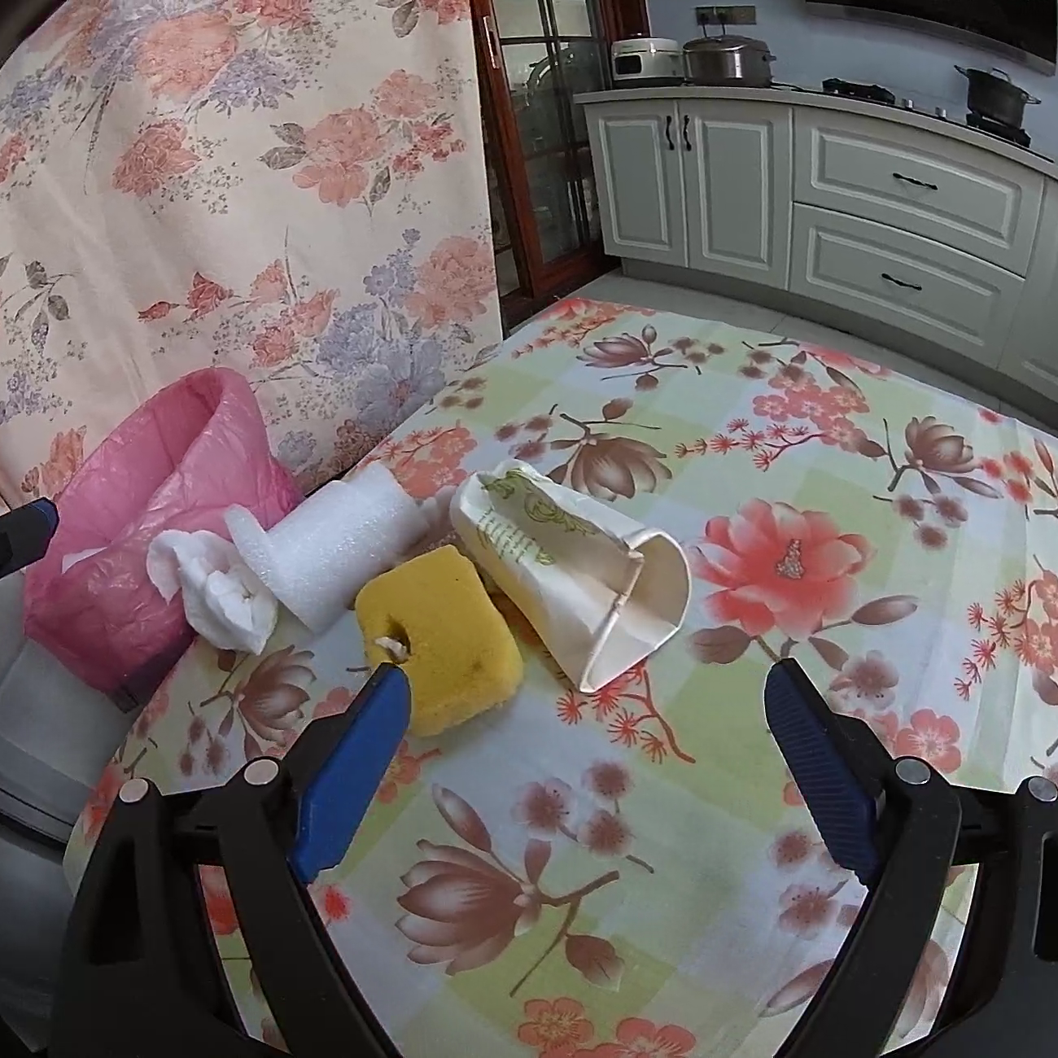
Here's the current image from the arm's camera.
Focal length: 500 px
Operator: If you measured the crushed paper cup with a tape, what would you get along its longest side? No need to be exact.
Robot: 94 millimetres
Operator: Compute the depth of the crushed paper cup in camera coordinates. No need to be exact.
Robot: 191 millimetres
